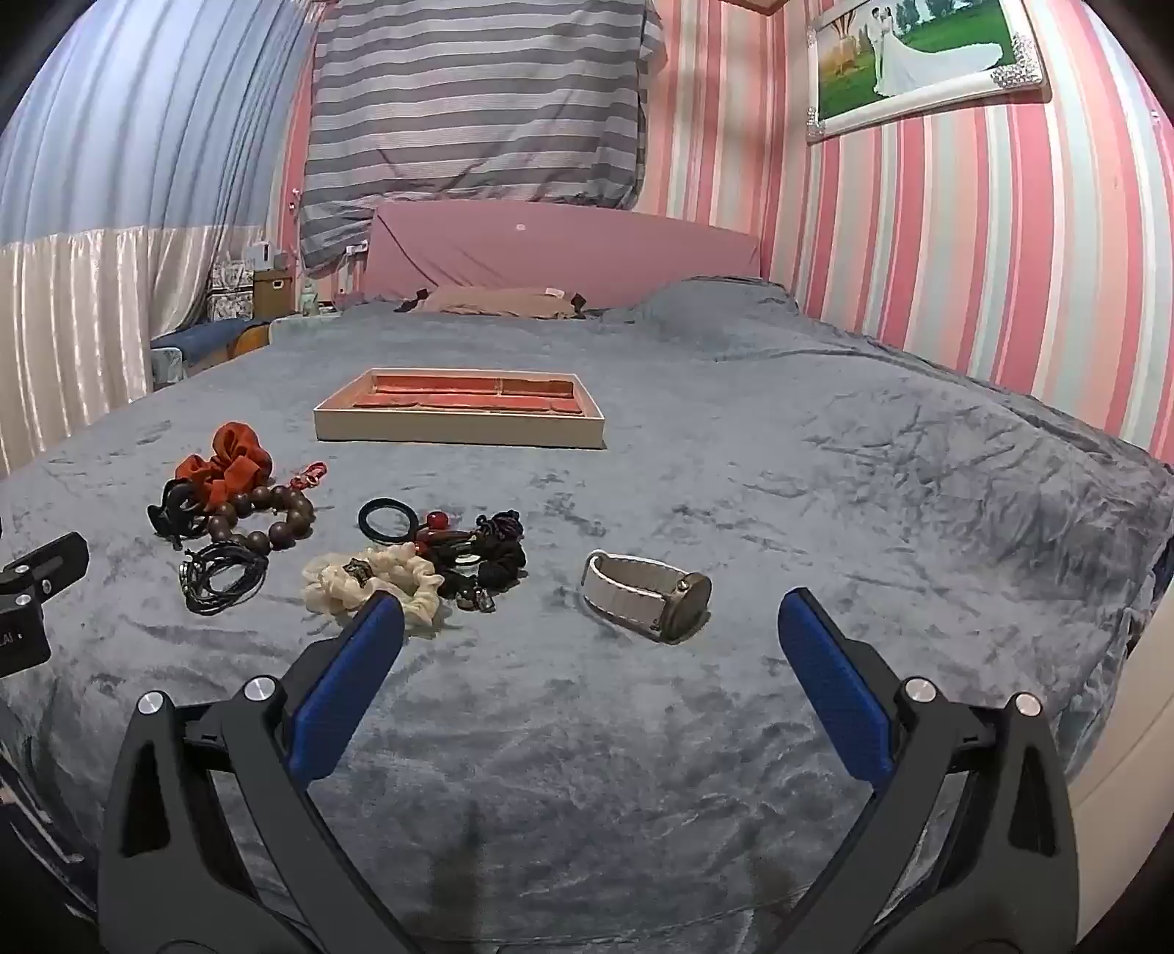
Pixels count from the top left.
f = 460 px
Approaching the cream scrunchie at <405, 574> to sweep it apart from the watch at <650, 597>: come at it from the right or left, in camera terms?
(1) right
(2) left
=> (1)
To put the watch at <650, 597> on the opposite side of the cream scrunchie at <405, 574> in the camera's view, should it be moved left or right?
(1) left
(2) right
=> (1)
